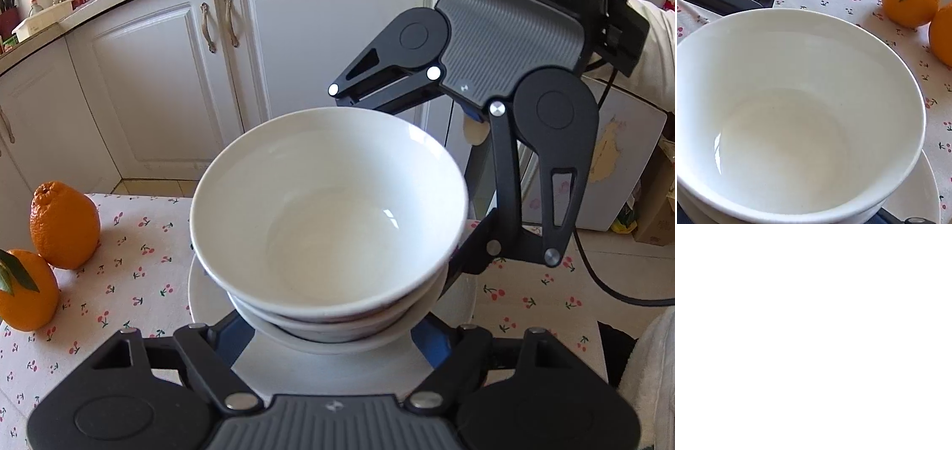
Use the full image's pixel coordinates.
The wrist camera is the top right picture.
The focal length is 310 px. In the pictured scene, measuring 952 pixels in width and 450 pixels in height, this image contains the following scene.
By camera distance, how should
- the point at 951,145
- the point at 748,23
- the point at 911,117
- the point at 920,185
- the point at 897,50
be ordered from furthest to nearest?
the point at 897,50
the point at 951,145
the point at 920,185
the point at 748,23
the point at 911,117

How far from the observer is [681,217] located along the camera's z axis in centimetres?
10.3

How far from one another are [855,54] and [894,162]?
0.058 metres

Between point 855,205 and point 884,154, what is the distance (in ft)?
0.120

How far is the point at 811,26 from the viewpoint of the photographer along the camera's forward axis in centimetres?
14.6

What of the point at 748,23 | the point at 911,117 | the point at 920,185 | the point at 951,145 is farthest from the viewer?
the point at 951,145

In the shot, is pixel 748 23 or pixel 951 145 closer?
pixel 748 23

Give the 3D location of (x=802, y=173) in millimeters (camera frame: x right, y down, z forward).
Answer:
(-5, 27, 134)

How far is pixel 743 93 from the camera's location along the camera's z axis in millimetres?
147

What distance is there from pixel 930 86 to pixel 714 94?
264 millimetres

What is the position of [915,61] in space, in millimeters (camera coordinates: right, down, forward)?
(119, -60, 352)

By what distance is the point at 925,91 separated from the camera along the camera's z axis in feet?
1.066

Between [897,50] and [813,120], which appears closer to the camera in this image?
[813,120]

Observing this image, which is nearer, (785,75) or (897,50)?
(785,75)

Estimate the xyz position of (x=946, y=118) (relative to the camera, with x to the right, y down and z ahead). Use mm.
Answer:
(140, 5, 309)

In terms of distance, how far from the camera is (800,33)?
0.483 ft

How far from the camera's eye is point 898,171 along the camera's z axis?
0.100m

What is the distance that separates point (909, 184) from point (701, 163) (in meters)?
0.147

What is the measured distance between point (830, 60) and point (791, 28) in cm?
2.4

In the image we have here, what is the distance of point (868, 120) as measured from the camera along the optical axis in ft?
0.448

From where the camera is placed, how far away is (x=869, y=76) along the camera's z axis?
140mm

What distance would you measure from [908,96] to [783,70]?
63 mm

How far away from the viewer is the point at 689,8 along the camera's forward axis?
12.93 inches
